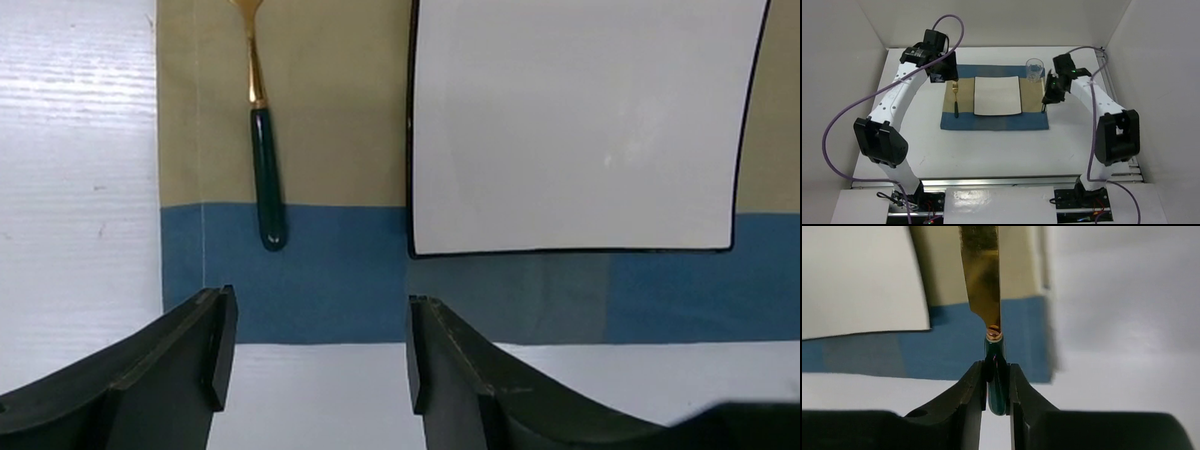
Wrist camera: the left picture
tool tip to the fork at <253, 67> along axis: 20 centimetres
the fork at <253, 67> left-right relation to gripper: Left
